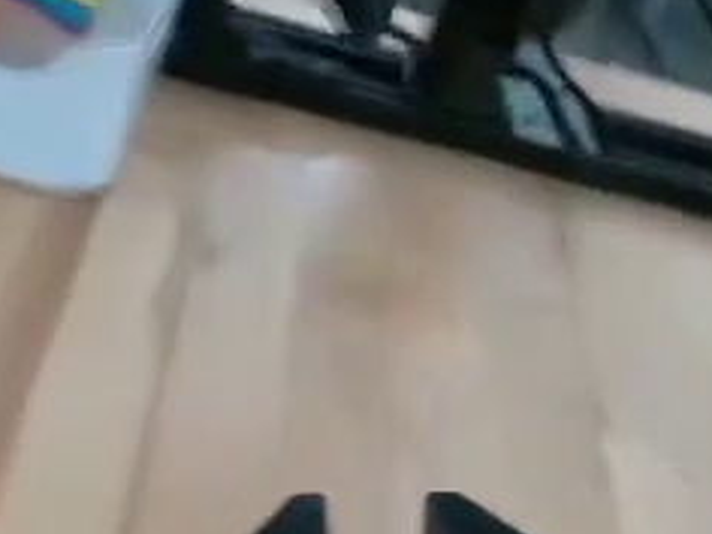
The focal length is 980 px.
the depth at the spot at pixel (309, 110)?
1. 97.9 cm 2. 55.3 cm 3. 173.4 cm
2
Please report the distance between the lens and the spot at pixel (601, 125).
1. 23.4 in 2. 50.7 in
1
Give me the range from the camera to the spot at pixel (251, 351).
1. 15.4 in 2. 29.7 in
1
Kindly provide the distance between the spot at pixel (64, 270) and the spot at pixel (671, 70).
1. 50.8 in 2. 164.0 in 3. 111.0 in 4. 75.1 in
3
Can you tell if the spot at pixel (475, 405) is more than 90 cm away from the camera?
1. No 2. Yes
1
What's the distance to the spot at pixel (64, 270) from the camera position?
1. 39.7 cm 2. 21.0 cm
1
